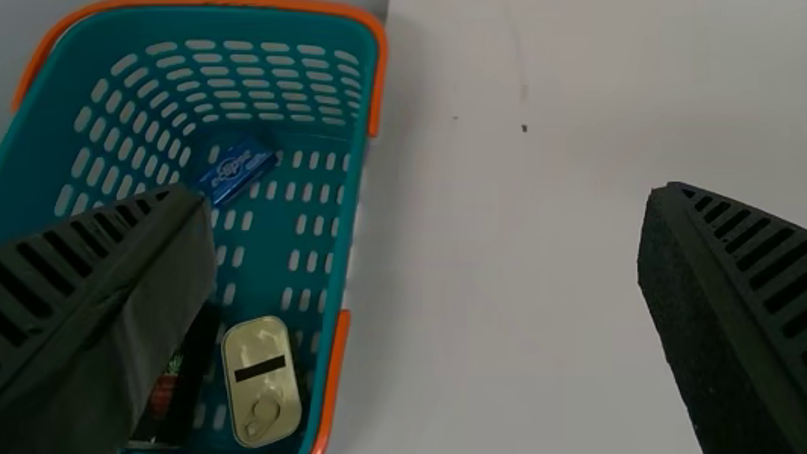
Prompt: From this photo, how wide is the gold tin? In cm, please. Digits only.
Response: 5.6

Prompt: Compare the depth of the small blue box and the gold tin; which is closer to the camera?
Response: gold tin

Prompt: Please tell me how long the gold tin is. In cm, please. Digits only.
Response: 9.9

